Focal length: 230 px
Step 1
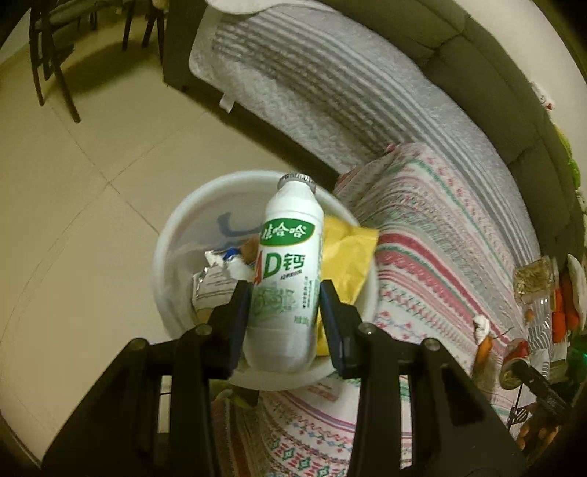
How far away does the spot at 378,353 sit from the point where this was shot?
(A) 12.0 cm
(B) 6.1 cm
B
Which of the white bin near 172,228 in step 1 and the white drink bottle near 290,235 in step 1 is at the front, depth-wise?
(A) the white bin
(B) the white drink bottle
B
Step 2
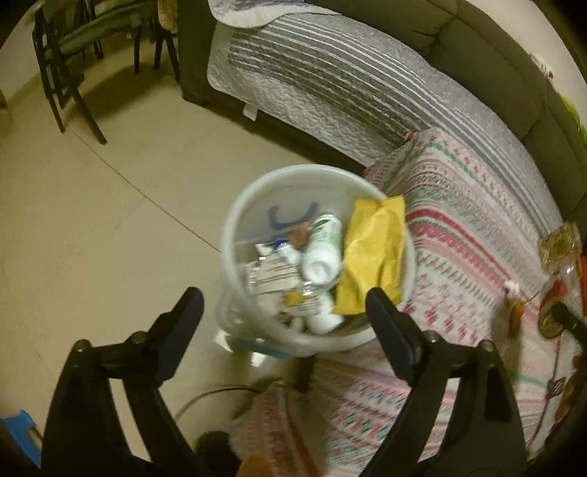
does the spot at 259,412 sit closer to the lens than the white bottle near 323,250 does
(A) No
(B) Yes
A
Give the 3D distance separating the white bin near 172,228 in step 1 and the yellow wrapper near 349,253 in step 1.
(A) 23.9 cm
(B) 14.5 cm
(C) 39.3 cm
B
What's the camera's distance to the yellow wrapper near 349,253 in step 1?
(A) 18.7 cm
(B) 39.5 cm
A
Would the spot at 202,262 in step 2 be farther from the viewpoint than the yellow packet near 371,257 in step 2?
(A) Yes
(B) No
A
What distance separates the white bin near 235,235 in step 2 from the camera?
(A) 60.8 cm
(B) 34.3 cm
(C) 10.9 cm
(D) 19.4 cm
D
